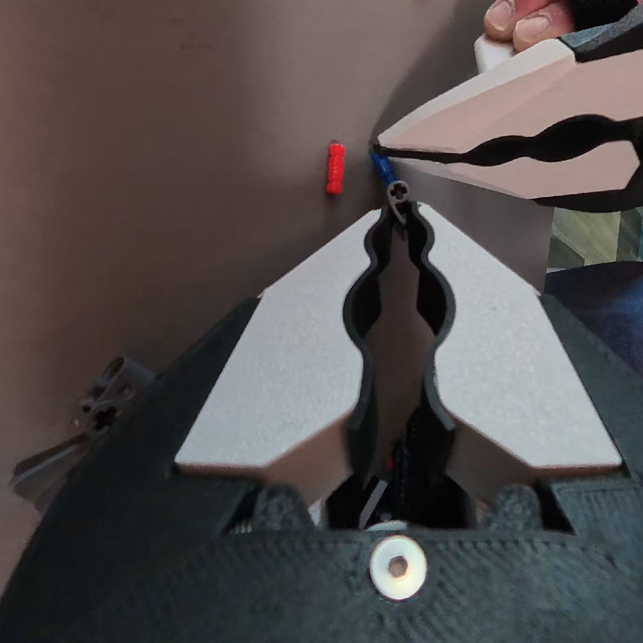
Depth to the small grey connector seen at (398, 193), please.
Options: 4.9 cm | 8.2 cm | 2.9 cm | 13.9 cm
13.9 cm
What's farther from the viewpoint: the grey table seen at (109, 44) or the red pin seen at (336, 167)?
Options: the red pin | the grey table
the red pin
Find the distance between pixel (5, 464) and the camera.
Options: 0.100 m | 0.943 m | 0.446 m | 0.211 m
0.100 m
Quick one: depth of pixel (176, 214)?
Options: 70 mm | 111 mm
111 mm
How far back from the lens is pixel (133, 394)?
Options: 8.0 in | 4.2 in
4.2 in
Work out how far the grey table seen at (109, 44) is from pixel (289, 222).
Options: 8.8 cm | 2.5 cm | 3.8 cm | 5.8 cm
5.8 cm
